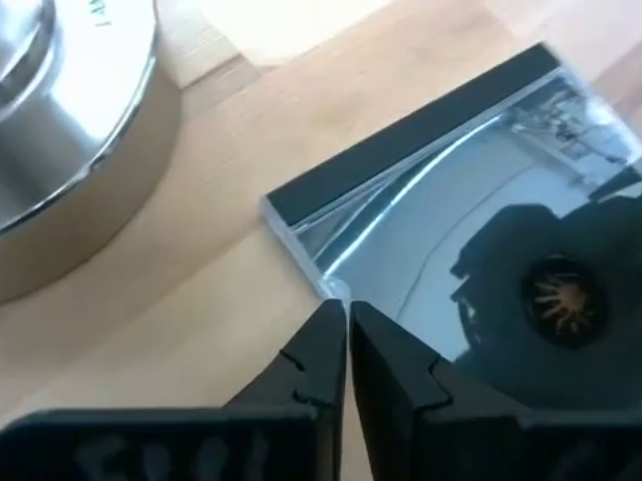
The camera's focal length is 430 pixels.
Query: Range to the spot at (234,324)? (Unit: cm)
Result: approx. 12.3 centimetres
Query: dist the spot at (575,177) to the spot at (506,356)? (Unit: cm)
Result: approx. 7.1 centimetres
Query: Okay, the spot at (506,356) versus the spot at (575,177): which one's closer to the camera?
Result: the spot at (506,356)
